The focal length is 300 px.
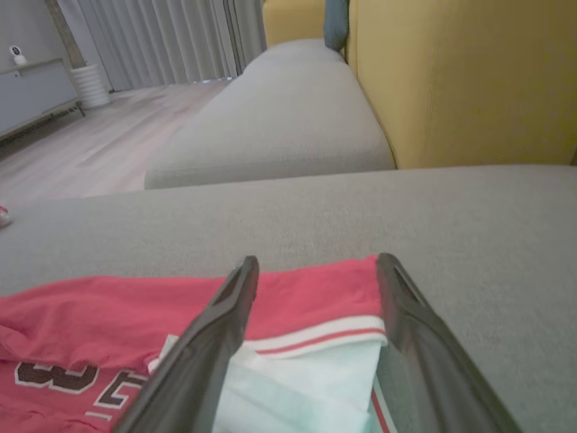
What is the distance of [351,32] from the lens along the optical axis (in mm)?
1538

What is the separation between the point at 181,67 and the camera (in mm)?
3651

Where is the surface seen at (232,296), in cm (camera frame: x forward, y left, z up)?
(8.9, 1.7, -2.4)

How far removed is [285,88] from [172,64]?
321.3 centimetres

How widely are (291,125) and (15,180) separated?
1902 mm

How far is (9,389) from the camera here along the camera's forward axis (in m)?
0.222

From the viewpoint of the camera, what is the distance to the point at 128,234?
0.374 m

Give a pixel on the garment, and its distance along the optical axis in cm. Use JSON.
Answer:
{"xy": [79, 325], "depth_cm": 23.2}

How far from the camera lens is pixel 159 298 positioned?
0.782 feet

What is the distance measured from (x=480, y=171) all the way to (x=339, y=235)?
0.262 meters

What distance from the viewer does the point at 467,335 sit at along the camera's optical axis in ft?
0.654

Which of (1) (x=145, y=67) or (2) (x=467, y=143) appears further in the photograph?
(1) (x=145, y=67)

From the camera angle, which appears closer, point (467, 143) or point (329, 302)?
point (329, 302)

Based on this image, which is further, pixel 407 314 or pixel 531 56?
pixel 531 56

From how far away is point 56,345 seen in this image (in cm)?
22.3

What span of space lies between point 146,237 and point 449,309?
330mm

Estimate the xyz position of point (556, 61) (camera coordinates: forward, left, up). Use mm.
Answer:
(420, -405, 238)

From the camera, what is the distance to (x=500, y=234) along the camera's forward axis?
278 mm
